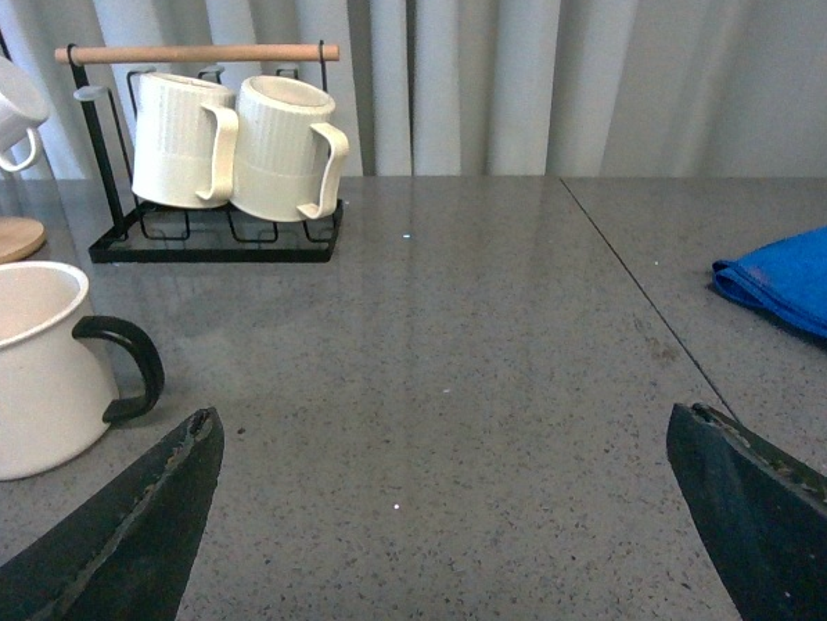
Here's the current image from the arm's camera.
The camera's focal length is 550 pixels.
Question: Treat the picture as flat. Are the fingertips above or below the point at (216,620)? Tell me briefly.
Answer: The fingertips appear above the point at (216,620) in the picture.

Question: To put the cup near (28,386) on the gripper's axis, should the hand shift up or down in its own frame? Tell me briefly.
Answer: You'd move down.

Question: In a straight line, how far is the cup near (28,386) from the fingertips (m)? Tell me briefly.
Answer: I'd put it at 0.245 metres.

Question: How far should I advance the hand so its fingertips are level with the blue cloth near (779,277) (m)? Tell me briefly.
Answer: 0.279 metres forward.

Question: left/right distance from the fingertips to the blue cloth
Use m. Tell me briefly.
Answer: I'd say 0.281 metres right.

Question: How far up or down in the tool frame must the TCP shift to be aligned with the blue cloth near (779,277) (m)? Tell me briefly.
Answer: Shift 0.121 metres down.

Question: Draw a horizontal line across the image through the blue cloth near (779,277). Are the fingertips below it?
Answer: Yes.

